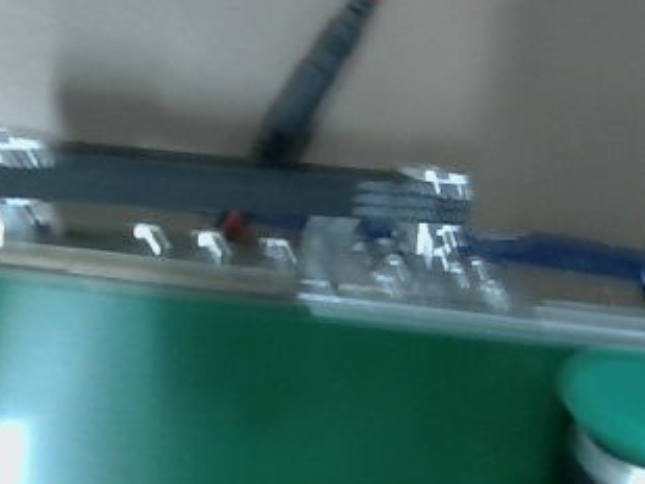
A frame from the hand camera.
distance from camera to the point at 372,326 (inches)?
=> 8.4 inches
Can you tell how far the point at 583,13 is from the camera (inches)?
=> 10.6 inches
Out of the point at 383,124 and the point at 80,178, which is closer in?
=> the point at 80,178
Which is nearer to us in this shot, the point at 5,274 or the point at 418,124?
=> the point at 5,274
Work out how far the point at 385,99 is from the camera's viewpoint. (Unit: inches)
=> 10.8 inches
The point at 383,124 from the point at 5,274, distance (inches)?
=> 4.6 inches
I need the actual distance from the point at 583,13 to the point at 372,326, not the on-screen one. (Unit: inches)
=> 4.7 inches
